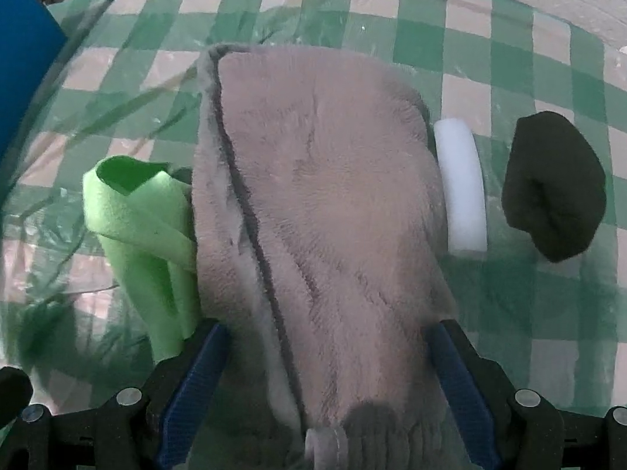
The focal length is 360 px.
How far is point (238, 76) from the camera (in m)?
0.137
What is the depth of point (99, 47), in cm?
17.9
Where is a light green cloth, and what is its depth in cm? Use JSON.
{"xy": [138, 210], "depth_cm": 10.6}
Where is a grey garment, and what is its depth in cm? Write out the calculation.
Pixel: (317, 186)
Endpoints: (200, 300), (444, 282)
Apparent size = √((444 - 200)² + (300 - 282)²) = 245 px
True size ≈ 8.3 cm
Depth = focal length × true size / apparent size = 360 × 8.3 / 245 = 12.2 cm
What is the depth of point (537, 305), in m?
0.154
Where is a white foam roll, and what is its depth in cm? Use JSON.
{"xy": [457, 155], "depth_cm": 16.2}
